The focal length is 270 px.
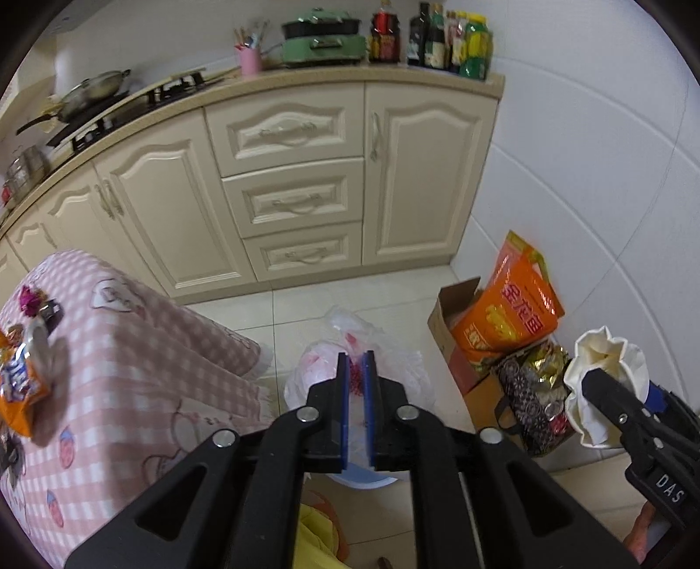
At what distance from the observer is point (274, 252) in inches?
35.35

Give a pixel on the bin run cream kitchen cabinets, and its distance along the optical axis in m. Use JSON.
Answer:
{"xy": [297, 174], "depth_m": 0.689}

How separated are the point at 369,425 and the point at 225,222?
82.8 centimetres

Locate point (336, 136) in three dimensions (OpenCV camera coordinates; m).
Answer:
(-0.042, -0.410, 0.623)

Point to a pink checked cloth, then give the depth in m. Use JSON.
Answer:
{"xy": [131, 350], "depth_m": 0.158}

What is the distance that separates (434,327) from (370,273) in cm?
35.1

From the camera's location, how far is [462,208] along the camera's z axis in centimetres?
89.5

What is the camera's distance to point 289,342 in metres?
0.932

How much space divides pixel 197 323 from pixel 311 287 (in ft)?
2.537

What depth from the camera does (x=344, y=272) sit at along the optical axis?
105.9cm

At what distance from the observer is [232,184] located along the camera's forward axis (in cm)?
66.2

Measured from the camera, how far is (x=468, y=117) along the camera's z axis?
609 mm

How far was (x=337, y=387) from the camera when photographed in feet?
0.313

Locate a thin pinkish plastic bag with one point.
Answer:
(350, 350)

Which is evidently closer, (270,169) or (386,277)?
(270,169)

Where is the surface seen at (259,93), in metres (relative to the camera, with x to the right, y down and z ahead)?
(-0.221, -0.475, 0.483)

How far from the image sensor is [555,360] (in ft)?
1.600

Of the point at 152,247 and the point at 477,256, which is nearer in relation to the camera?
the point at 152,247

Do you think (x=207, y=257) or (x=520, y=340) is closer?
(x=520, y=340)

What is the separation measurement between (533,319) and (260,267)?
904 mm
